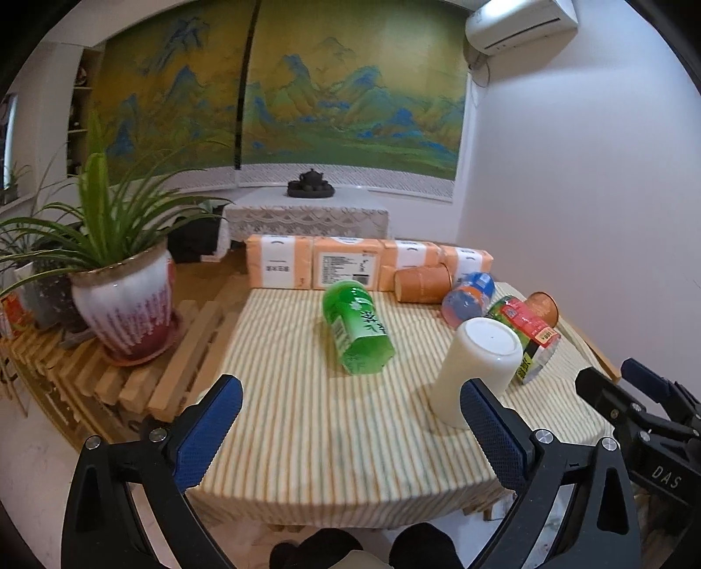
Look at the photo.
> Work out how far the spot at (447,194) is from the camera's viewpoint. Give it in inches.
About 69.2 inches from the camera.
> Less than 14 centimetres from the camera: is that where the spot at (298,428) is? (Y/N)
N
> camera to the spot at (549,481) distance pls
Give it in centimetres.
The camera is 4.4 centimetres from the spot at (549,481).
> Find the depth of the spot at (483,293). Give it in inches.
It's 15.4 inches away.
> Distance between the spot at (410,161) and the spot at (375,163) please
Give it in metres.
About 0.242 metres apart.
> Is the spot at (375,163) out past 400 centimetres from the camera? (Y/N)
N
